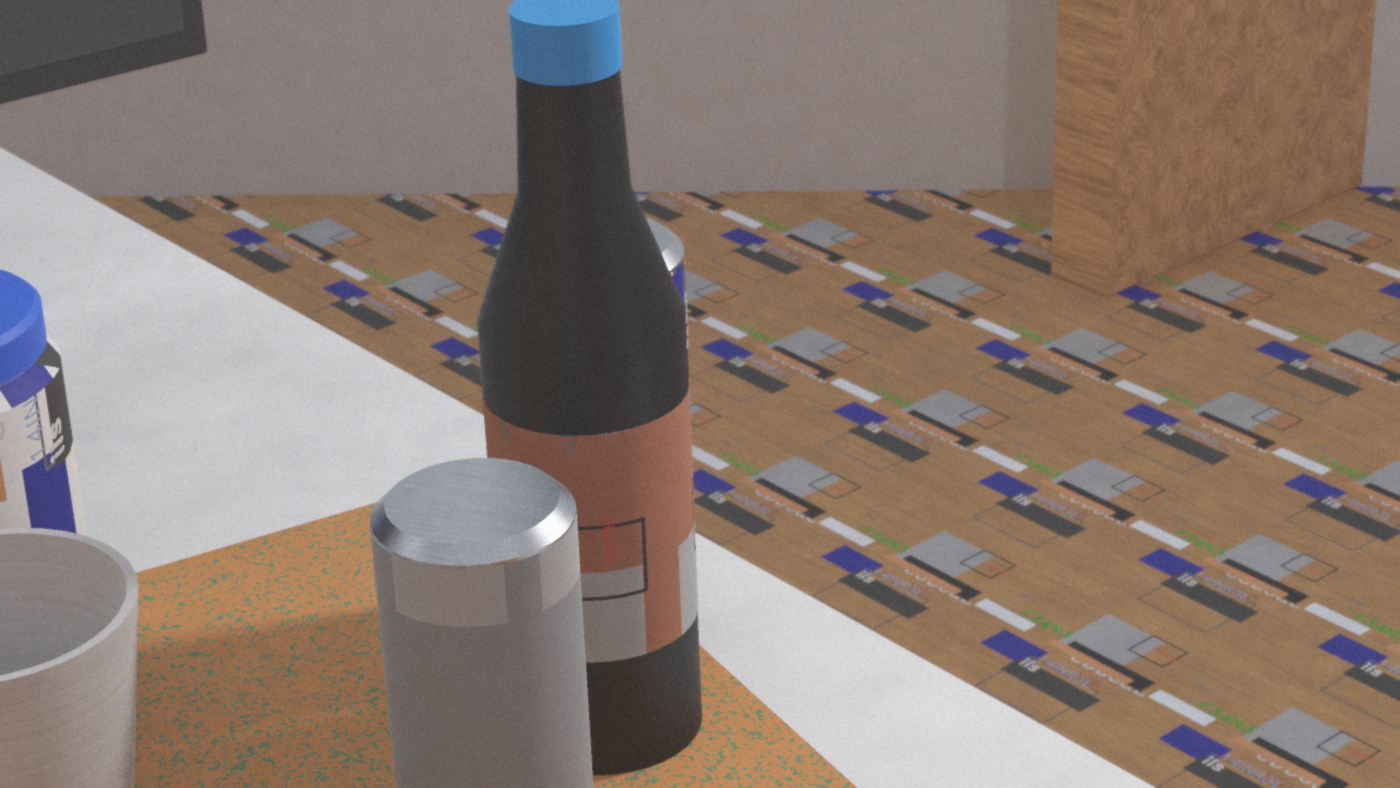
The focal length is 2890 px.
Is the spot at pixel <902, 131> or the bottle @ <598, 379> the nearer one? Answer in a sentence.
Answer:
That would be the bottle @ <598, 379>.
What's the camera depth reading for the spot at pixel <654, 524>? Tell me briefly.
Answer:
Close to 0.832 m.
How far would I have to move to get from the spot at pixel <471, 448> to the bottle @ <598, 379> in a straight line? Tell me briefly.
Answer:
Looks like 0.256 m.
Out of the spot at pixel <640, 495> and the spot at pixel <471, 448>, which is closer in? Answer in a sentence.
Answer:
That's the spot at pixel <640, 495>.
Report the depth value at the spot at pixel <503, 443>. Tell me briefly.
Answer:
Depth: 0.825 m.
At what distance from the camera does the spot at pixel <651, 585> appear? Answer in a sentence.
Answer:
It's about 0.840 m away.
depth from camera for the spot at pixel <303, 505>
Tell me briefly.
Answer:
Maybe 1.019 m.
